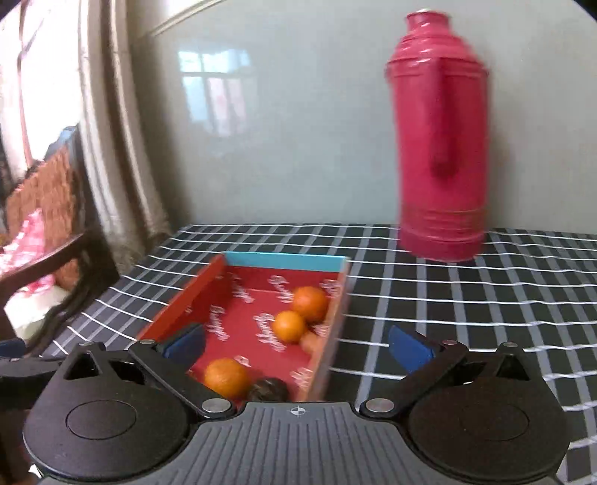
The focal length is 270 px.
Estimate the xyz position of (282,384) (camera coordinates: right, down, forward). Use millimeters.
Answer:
(-12, 102, 209)

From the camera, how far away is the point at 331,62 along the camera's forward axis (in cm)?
39.9

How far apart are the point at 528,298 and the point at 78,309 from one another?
0.957m

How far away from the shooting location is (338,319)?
0.846 feet

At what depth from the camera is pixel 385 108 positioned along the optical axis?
0.409 m

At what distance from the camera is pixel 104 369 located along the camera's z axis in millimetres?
61

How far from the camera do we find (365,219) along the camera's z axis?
1.711 feet

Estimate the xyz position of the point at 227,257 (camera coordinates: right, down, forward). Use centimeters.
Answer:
(-9.0, 0.0, 35.3)

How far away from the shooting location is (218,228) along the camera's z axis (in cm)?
59.5

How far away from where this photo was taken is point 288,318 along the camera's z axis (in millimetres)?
268

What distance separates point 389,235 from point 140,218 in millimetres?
562

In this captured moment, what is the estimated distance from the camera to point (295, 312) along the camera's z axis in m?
0.283

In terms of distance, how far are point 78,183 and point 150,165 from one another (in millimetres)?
253

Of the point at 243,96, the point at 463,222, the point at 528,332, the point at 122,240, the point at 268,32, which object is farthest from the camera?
the point at 122,240

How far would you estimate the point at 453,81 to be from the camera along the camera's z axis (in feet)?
0.786

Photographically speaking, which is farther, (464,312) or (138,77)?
(138,77)

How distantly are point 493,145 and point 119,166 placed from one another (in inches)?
30.46

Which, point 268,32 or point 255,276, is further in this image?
point 268,32

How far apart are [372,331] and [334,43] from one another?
0.461 meters

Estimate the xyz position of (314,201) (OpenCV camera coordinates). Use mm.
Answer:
(34, -111, 541)

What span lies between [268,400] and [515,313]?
0.914 ft

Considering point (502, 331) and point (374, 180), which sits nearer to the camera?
point (502, 331)

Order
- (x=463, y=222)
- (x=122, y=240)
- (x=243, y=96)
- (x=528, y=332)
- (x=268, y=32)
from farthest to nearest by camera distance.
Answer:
1. (x=122, y=240)
2. (x=243, y=96)
3. (x=268, y=32)
4. (x=463, y=222)
5. (x=528, y=332)
